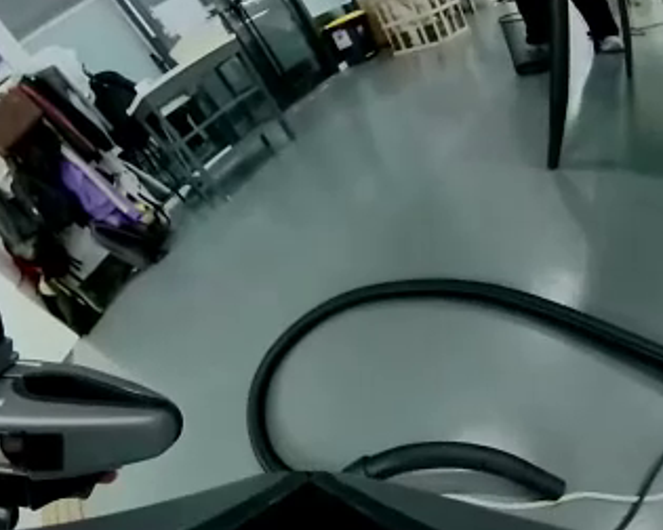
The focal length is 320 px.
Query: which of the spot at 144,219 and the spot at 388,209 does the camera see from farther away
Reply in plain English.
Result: Of the spot at 144,219 and the spot at 388,209, the more distant from the viewpoint is the spot at 144,219.
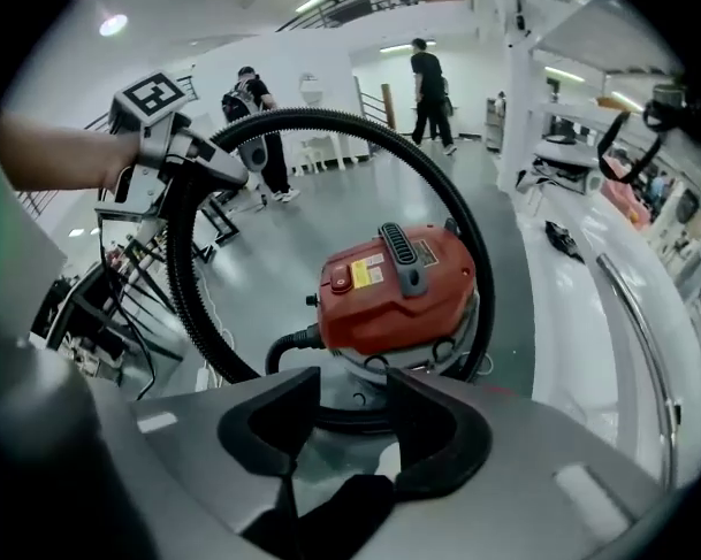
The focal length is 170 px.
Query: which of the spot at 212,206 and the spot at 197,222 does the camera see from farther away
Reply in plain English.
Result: Of the spot at 212,206 and the spot at 197,222, the more distant from the viewpoint is the spot at 197,222.
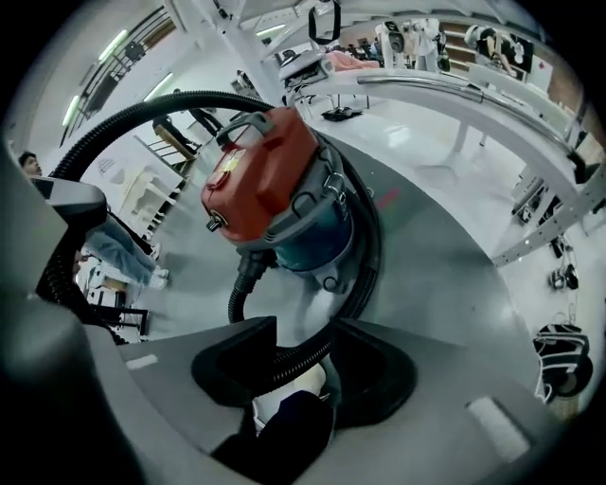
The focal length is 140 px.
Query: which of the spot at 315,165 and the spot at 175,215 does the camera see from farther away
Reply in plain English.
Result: Of the spot at 315,165 and the spot at 175,215, the more distant from the viewpoint is the spot at 175,215.
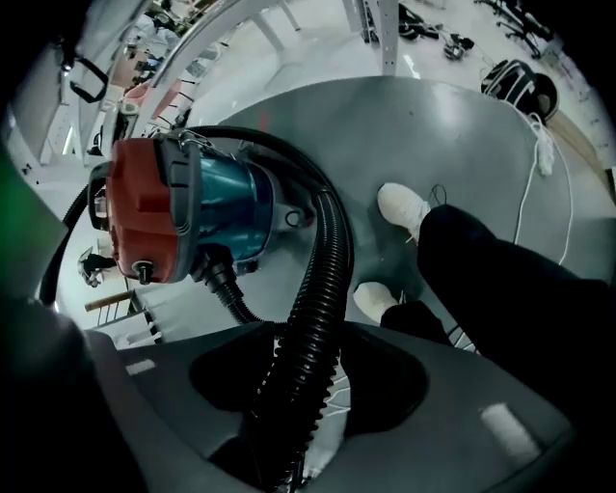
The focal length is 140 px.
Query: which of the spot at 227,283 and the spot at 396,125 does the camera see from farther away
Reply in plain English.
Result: Of the spot at 227,283 and the spot at 396,125, the more distant from the viewpoint is the spot at 396,125.
